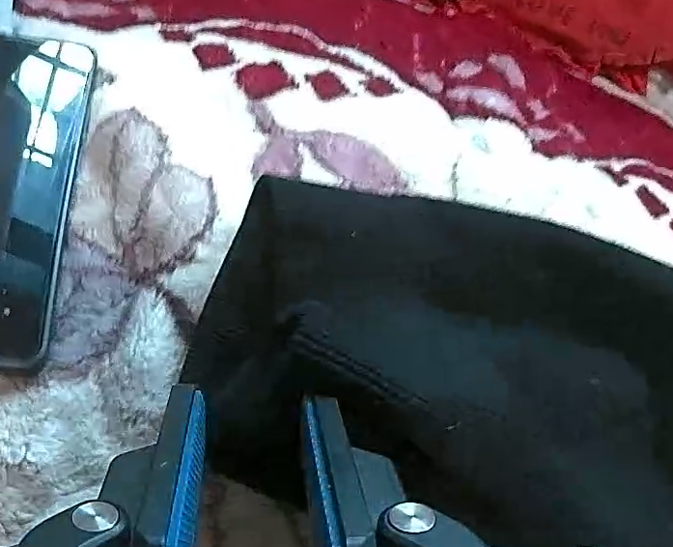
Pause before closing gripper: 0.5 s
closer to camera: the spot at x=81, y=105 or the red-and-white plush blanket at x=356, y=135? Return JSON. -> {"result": "spot at x=81, y=105"}
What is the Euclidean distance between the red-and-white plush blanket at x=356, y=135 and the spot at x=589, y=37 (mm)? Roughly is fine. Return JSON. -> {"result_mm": 299}
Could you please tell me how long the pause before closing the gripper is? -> The pause before closing the gripper is 0.5 s.
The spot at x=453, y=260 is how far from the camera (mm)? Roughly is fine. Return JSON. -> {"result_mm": 192}
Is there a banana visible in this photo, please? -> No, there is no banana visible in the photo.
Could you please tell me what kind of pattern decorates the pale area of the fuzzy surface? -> It has a floral pattern of flowers and leaves in muted purple and brown tones.
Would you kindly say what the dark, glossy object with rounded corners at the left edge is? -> It appears to be a smartphone, with light reflecting off its screen.
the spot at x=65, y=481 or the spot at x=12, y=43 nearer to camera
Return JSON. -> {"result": "spot at x=65, y=481"}
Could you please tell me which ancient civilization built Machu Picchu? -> Machu Picchu was built by the Inca civilization in the 15th century.
